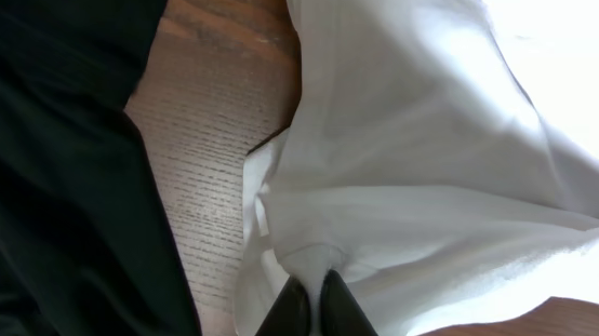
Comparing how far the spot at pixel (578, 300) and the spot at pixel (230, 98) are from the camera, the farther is the spot at pixel (578, 300).
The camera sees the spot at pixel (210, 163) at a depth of 22 cm.
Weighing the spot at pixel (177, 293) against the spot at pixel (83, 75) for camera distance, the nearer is the spot at pixel (83, 75).
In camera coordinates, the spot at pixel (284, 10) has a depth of 19 cm.
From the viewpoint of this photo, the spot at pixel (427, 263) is 22 cm away.
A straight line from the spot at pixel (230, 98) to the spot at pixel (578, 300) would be 30 cm long.
